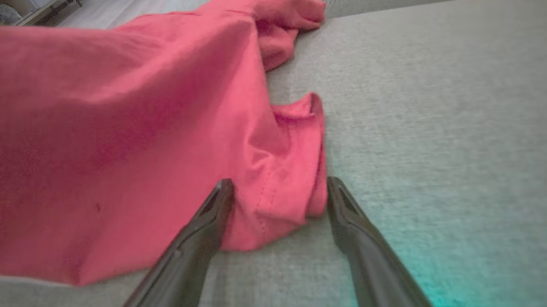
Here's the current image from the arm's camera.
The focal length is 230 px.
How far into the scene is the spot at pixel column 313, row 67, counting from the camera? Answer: 6.7in.
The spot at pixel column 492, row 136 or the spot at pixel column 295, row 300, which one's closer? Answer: The spot at pixel column 295, row 300.
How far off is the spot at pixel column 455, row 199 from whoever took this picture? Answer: 3.5in.
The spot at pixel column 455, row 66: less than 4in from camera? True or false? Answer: False.
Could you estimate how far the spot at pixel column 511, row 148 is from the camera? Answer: 3.9in.
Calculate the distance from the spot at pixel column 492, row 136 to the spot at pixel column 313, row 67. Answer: 4.5in.
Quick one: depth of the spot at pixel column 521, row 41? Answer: 5.8in.
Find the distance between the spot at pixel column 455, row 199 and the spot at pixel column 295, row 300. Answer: 2.9in.
